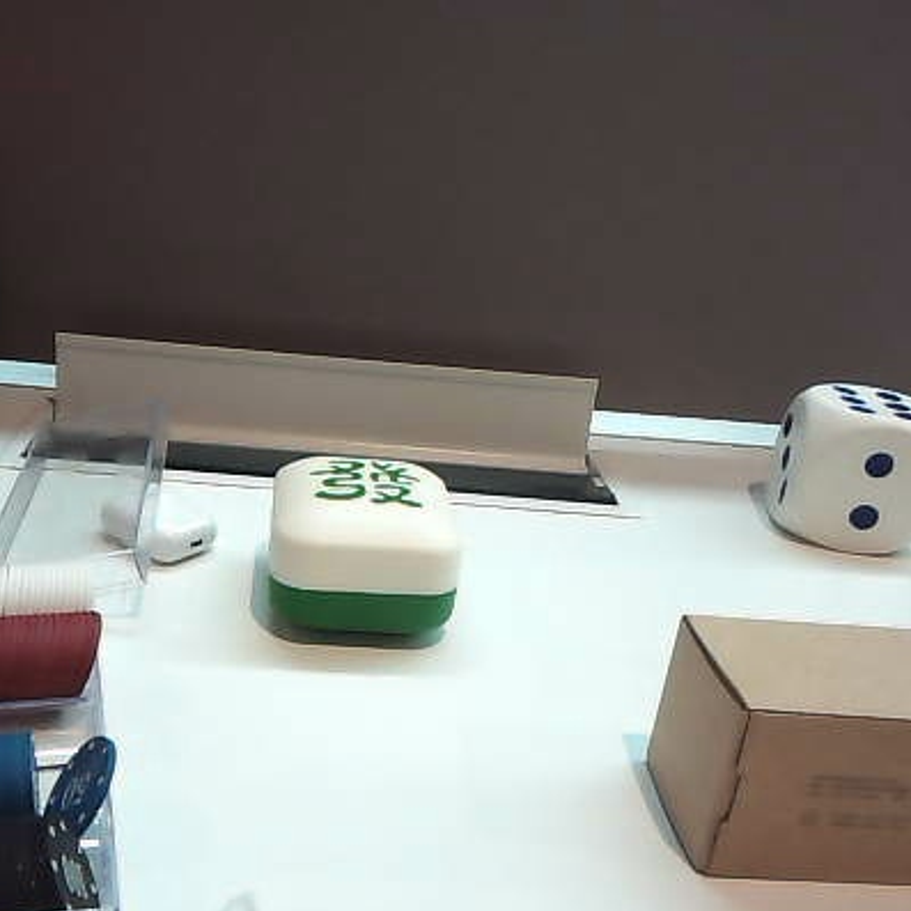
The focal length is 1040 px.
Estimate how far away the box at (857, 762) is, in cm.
37.1
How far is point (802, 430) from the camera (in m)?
0.621
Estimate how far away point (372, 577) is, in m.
0.455
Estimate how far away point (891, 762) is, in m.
0.341
